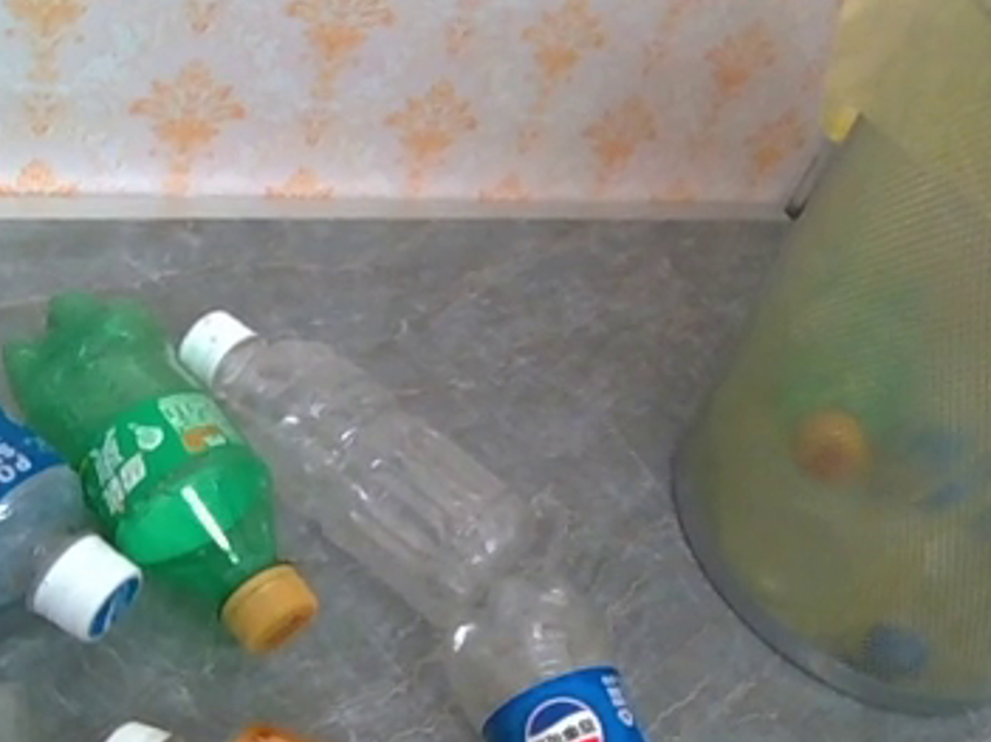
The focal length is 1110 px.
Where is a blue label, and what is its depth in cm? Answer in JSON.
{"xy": [563, 737], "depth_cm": 37.9}
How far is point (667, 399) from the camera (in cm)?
61.9
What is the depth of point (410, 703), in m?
0.429
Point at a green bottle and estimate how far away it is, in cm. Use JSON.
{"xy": [176, 483], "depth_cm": 39.2}
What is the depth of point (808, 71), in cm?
77.8
